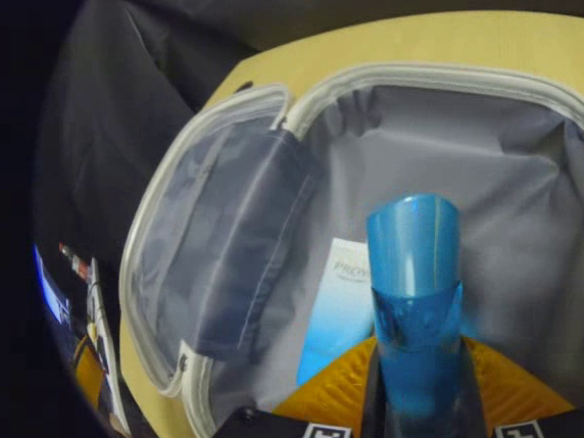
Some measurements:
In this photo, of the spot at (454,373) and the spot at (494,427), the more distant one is the spot at (454,373).
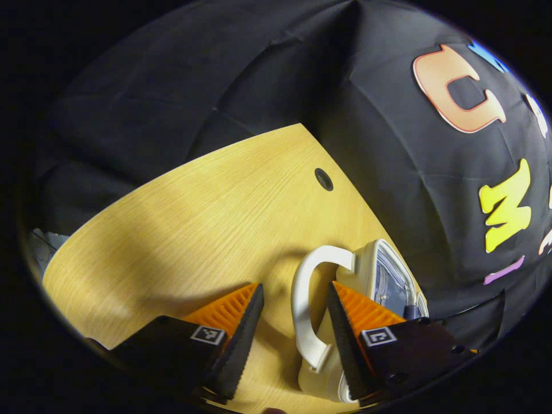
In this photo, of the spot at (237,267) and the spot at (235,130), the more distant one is the spot at (235,130).
